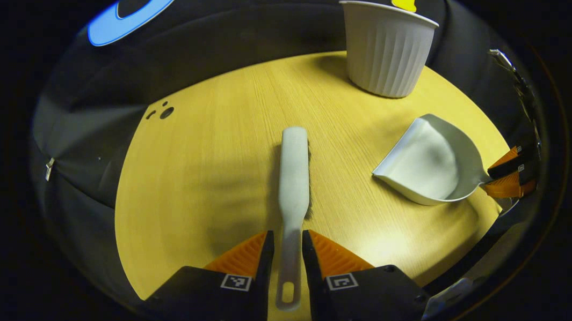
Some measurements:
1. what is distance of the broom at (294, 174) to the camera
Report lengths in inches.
The camera's distance to the broom at (294, 174) comes out to 7.2 inches.
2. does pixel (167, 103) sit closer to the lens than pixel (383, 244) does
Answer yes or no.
No.
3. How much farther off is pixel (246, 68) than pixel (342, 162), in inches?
The depth gap between pixel (342, 162) and the farther pixel (246, 68) is 7.9 inches.
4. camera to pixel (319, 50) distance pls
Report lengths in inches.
From the lens, pixel (319, 50) is about 16.8 inches away.
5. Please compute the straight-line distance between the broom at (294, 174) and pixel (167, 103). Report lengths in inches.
Between the broom at (294, 174) and pixel (167, 103), the distance is 19.6 inches.
